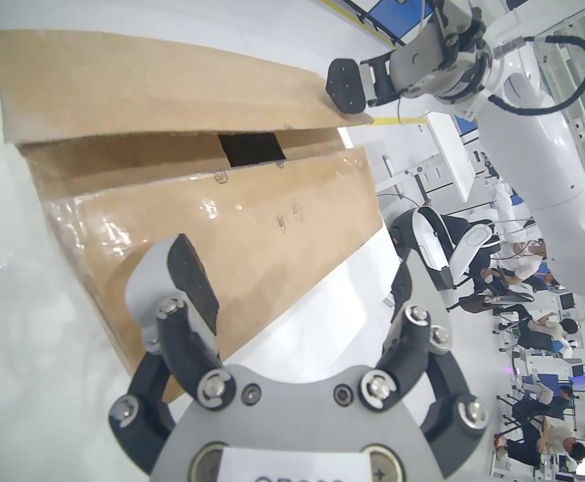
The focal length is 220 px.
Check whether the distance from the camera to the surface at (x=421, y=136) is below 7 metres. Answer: yes
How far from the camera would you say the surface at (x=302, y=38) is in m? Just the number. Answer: 1.790
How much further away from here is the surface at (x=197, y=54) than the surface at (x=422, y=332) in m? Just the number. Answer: 0.099
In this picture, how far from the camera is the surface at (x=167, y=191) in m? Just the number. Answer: 0.130
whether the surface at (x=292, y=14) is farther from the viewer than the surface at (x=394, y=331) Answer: yes
